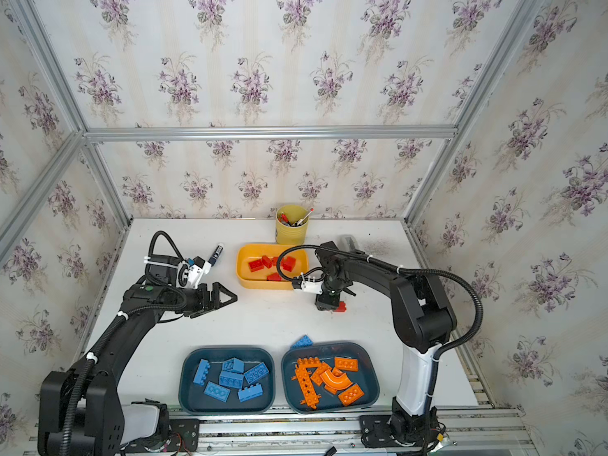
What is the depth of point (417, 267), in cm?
111.6
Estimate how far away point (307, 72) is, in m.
0.88
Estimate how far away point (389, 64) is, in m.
0.86
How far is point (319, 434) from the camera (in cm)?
75.9
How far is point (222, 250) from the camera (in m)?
1.12
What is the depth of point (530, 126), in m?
0.76
